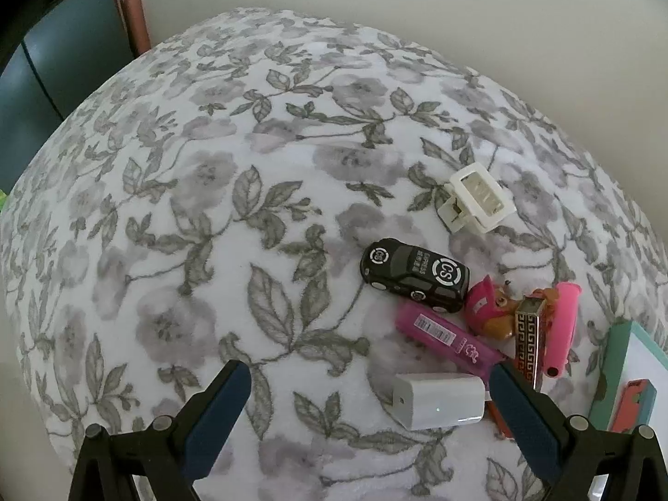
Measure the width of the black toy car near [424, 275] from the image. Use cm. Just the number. 3.2
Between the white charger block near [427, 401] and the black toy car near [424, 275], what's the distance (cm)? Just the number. 7.3
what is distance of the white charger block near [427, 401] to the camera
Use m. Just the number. 0.131
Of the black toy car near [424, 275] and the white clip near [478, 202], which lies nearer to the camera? black toy car
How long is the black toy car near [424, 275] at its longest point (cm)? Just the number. 7.0
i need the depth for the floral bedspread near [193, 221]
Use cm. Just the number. 18.8
